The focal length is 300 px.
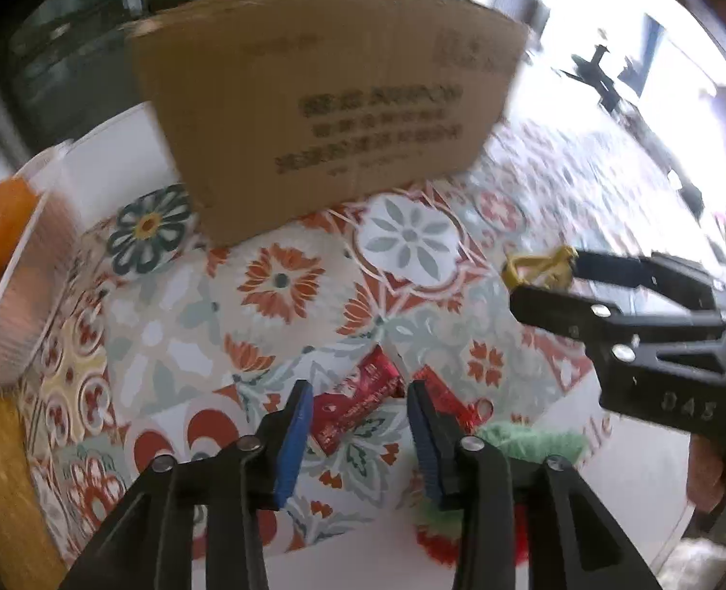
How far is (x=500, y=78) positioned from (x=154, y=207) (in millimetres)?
287

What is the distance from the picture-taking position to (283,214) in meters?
0.187

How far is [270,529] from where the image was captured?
11.5 cm

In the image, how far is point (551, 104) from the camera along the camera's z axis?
0.408 m

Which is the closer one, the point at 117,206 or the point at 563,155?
the point at 117,206

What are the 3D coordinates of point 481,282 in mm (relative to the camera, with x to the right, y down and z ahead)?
(82, -9, 193)

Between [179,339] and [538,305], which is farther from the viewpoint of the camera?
[179,339]

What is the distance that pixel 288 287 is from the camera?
0.179 meters

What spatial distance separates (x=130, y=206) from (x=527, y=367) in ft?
1.146

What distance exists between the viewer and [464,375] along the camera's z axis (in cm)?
16.4

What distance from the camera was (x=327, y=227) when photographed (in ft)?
0.662

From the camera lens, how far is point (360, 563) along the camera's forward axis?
11.0cm

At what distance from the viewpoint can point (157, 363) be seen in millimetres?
149

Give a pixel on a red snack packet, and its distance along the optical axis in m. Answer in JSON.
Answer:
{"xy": [356, 408], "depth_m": 0.134}

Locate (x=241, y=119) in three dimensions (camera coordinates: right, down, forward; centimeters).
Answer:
(-5.5, -8.2, 11.1)

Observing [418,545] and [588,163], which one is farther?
[588,163]

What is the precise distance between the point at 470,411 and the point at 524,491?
9.3 cm

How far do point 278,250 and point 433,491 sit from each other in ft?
0.549
